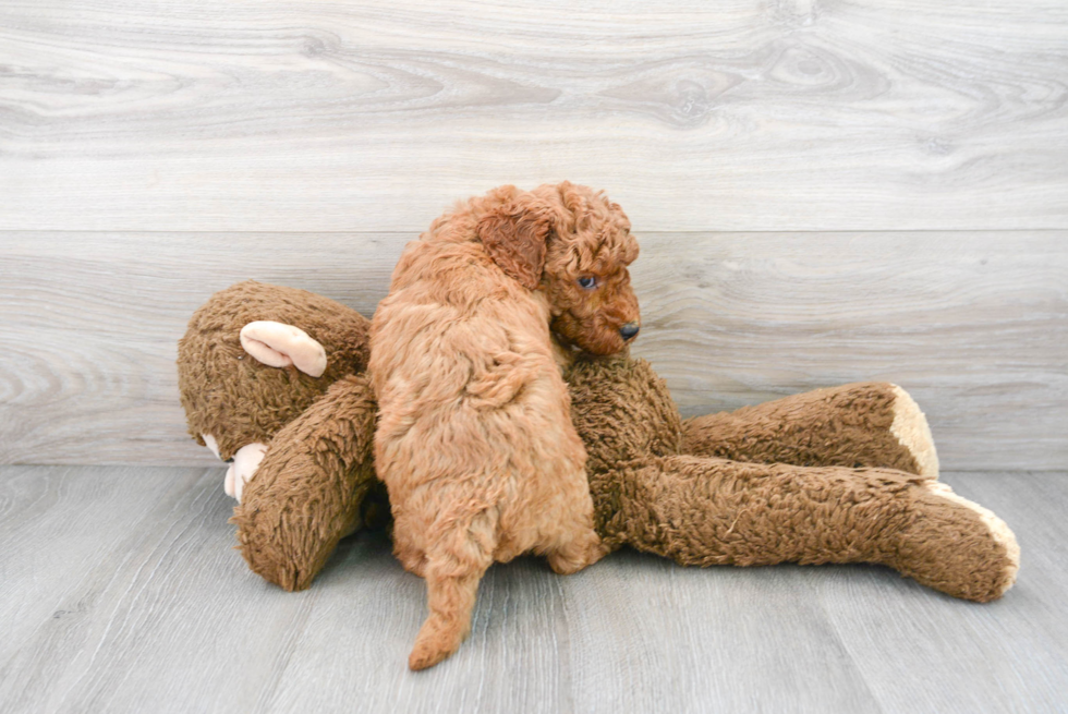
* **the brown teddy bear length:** 63 cm
